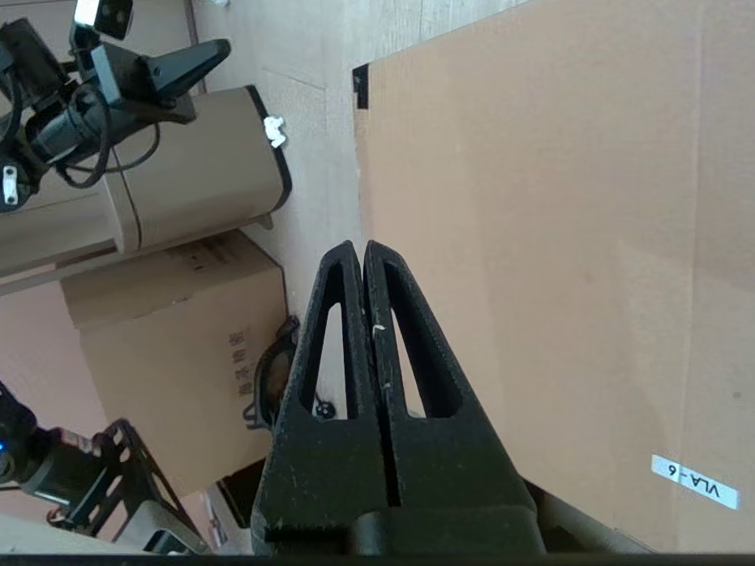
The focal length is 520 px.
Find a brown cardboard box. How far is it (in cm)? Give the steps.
Location: (180, 309)
Edge pixels: (98, 393), (266, 346)
Size in pixels = sqrt((266 - 98)^2 + (393 - 346)^2) = 174 px
Physical size ≈ 36.2 cm
Depth = focal length * physical size / size in pixels = 520 * 36.2 / 174 = 108.2 cm
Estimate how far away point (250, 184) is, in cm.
92.9
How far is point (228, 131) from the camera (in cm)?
91.2
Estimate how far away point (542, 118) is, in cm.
30.4
